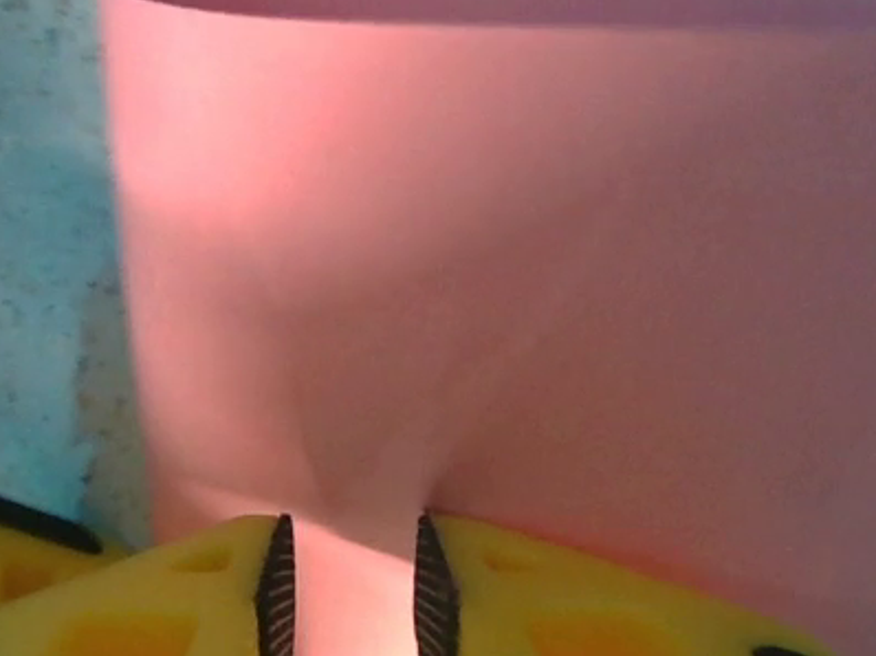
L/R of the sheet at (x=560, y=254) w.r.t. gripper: right
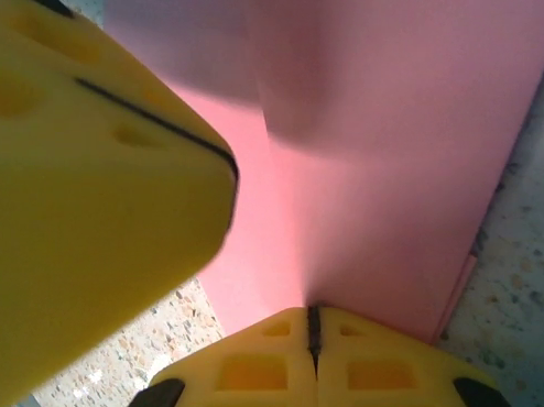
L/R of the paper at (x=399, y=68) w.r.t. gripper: right
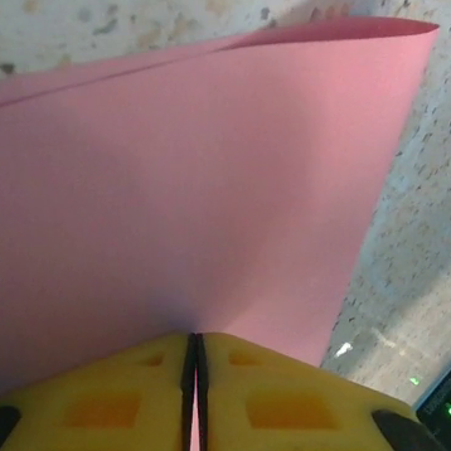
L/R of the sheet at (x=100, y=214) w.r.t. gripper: left
